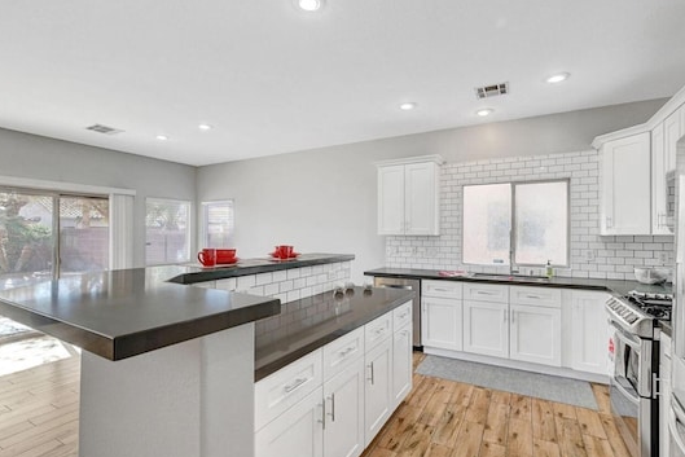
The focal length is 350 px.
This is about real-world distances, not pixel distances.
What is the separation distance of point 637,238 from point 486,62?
2444mm

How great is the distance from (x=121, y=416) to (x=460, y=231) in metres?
3.93

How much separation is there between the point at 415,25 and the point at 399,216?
8.35 ft

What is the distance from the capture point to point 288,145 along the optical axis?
5.39m

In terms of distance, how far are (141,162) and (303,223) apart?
2954mm

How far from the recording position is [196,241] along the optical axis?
22.7ft

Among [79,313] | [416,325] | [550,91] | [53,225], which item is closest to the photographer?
[79,313]

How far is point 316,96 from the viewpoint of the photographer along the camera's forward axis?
3.43 m

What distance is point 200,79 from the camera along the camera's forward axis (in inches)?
120

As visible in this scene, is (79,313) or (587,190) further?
(587,190)

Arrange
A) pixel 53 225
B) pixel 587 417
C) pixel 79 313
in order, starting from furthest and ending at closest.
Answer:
pixel 53 225 > pixel 587 417 > pixel 79 313

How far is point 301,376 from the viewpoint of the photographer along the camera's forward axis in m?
1.48

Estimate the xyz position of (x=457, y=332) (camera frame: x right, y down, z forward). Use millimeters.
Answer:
(1263, 1136, 3844)

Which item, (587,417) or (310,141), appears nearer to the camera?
(587,417)

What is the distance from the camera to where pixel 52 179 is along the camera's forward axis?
4878mm

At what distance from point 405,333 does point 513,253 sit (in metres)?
2.13

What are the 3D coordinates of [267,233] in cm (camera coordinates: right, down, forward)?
(-129, 9, 608)

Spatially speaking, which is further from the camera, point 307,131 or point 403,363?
point 307,131

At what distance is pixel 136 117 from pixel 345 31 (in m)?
2.87

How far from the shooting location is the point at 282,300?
225 centimetres

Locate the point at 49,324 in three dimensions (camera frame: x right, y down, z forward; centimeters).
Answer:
(-76, 25, 91)

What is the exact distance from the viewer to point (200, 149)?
5590 millimetres

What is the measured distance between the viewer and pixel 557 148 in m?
3.91
